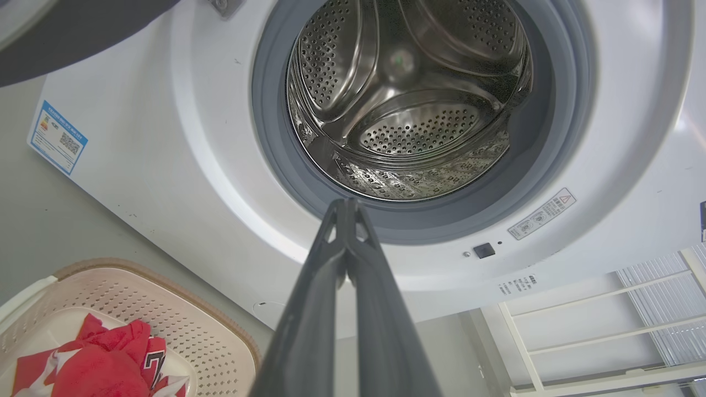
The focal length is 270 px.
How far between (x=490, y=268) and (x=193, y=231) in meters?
0.441

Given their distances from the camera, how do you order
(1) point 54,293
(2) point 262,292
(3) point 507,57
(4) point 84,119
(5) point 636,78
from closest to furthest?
(5) point 636,78
(1) point 54,293
(4) point 84,119
(2) point 262,292
(3) point 507,57

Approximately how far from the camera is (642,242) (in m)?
0.300

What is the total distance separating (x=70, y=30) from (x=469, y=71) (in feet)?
2.079

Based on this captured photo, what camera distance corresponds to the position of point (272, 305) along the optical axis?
1.660 ft

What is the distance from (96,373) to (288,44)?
1.395 ft

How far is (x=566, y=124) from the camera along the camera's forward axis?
0.258m

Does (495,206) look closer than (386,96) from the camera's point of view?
Yes

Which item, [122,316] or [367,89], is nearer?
[122,316]

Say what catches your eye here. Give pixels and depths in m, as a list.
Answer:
- basket (210, 342): 0.401 m

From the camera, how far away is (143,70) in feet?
0.921

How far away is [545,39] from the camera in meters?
0.223

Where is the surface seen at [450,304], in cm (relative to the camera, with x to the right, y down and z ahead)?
(15.2, 17.2, 41.7)

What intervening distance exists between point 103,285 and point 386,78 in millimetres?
615

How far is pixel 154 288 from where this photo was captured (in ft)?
1.130

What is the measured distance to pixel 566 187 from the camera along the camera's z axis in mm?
298

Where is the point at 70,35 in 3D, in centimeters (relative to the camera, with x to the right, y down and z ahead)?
(-20.3, -11.4, 18.5)

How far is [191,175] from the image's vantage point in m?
0.353
